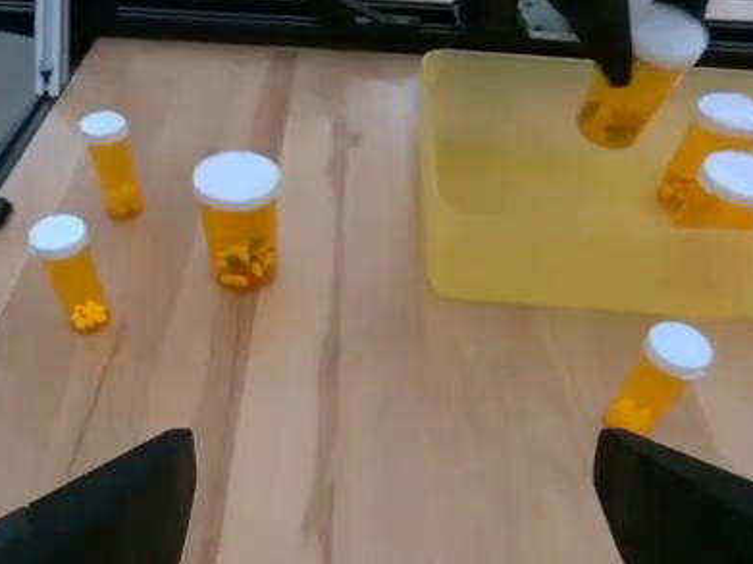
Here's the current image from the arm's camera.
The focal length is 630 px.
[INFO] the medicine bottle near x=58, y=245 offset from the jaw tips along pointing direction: 19.2 cm.
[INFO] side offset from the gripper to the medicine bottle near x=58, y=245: Left: 14.0 cm.
